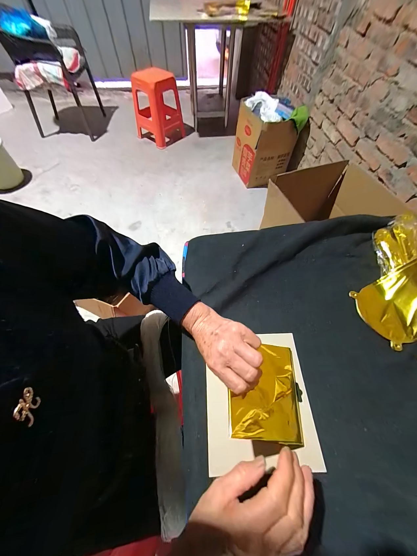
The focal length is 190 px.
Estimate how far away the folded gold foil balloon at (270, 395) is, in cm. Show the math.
Edge pixels: (265, 344), (265, 441)
Actual size ≈ 15.1 cm
Apparent size = 441 - 344 = 97 px
Depth = focal length × actual size / apparent size = 190 × 15.1 / 97 = 29.6 cm
